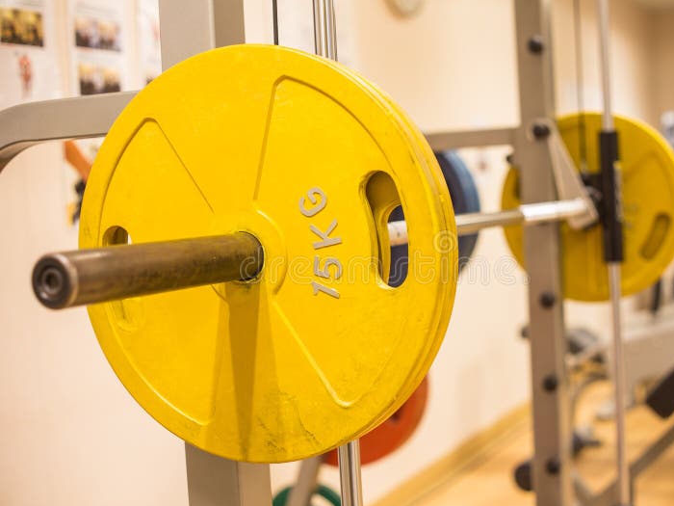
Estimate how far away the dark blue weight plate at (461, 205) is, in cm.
201.2
